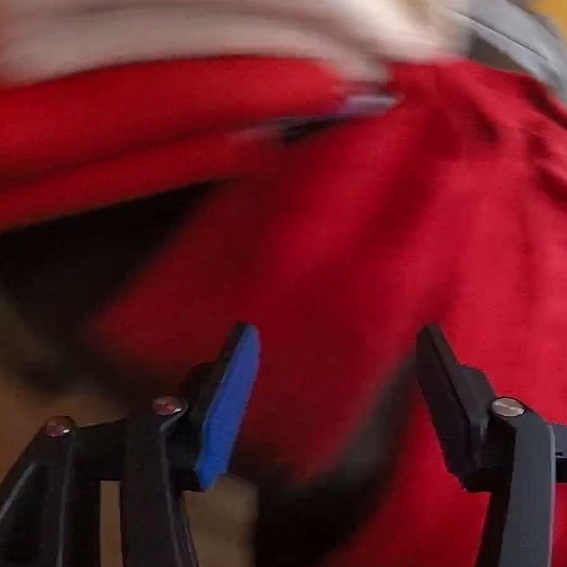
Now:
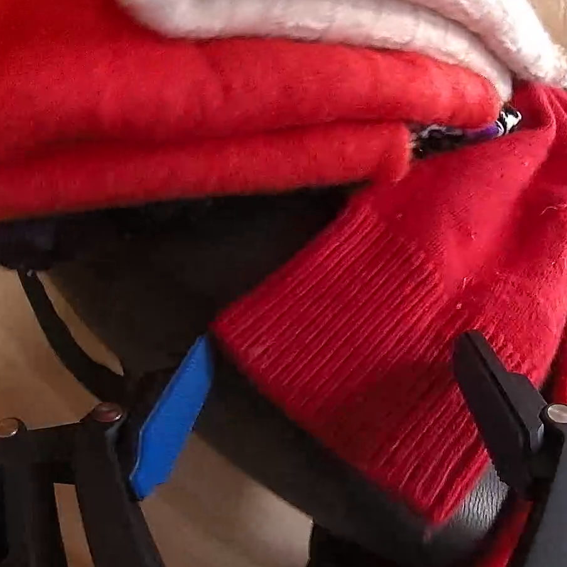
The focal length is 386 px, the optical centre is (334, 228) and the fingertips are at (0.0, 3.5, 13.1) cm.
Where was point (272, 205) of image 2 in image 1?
[143, 207]
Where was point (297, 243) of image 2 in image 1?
[171, 236]
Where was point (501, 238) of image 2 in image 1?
[362, 218]
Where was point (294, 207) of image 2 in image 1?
[164, 206]
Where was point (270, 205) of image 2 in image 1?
[142, 207]
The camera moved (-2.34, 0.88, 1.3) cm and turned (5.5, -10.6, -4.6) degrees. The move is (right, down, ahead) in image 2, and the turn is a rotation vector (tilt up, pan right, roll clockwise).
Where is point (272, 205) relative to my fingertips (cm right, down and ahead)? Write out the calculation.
Match in image 1: (143, 207)
Lens distortion: too large to triangulate
Estimated depth ≈ 14.5 cm
Right of the camera = (x - centre x) × depth / focal length = (272 - 334) × 14.5 / 386 = -2.3 cm
Down from the camera = (y - centre y) × depth / focal length = (205 - 228) × 14.5 / 386 = -0.9 cm
From the fingertips = (right, down, depth) - fingertips = (-2.3, -0.9, 14.5) - (0.0, 3.5, 13.1) = (-2.3, -4.4, 1.4) cm
Is that point where the fingertips would close? no
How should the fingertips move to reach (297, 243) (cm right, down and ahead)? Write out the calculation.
Match in image 1: (171, 236)
Lens distortion: too large to triangulate
Estimated depth ≈ 13.8 cm
Right of the camera = (x - centre x) × depth / focal length = (297 - 334) × 13.8 / 386 = -1.3 cm
Down from the camera = (y - centre y) × depth / focal length = (243 - 228) × 13.8 / 386 = 0.5 cm
From the fingertips = (right, down, depth) - fingertips = (-1.3, 0.5, 13.8) - (0.0, 3.5, 13.1) = (-1.3, -3.0, 0.7) cm
Is that point where the fingertips would close? no
